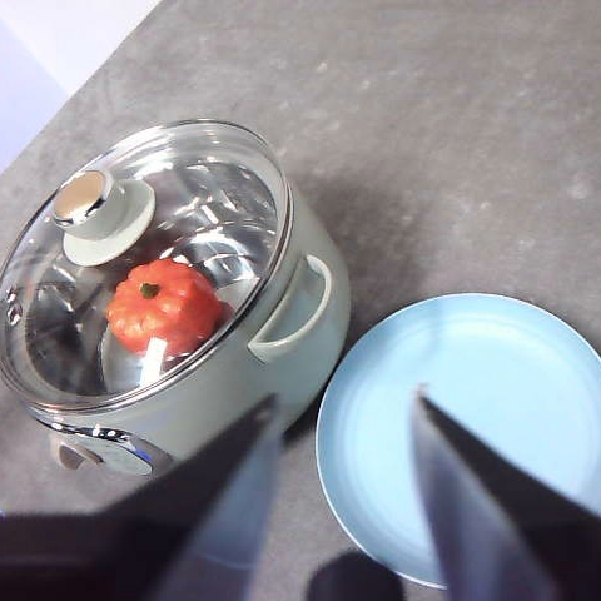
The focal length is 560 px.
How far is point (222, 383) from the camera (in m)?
0.35
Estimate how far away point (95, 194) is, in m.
0.35
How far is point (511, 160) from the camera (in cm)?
50.8
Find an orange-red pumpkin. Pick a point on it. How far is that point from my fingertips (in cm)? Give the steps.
Where the fingertips would meet: pixel (346, 407), depth ≈ 13.4 cm
Orange-red pumpkin: pixel (165, 304), depth ≈ 40.4 cm
Ahead = object depth − fingertip depth = 40.4 − 13.4 = 27.0 cm
Right of the fingertips ≈ -12.9 cm
Down from the fingertips ≈ -2.2 cm
Total distance = √(ahead² + right² + down²) = √(27.0² + (-12.9)² + (-2.2)²) = 30.0 cm
